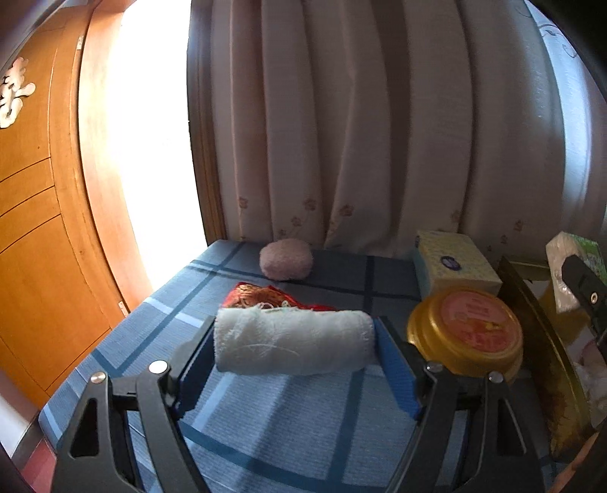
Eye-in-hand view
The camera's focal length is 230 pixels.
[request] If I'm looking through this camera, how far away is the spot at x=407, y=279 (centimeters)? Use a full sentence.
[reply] The camera is separated from the spot at x=407, y=279 by 28.5cm.
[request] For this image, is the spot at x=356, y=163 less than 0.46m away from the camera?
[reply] yes
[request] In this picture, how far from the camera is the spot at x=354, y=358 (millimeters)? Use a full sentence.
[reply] The spot at x=354, y=358 sits 96mm from the camera.
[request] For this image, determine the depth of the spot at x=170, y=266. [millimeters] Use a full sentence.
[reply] The estimated depth of the spot at x=170, y=266 from the camera is 1044mm.
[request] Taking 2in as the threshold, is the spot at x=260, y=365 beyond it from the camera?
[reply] yes
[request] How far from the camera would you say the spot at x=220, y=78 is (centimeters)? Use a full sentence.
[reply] The depth of the spot at x=220, y=78 is 30.3cm.
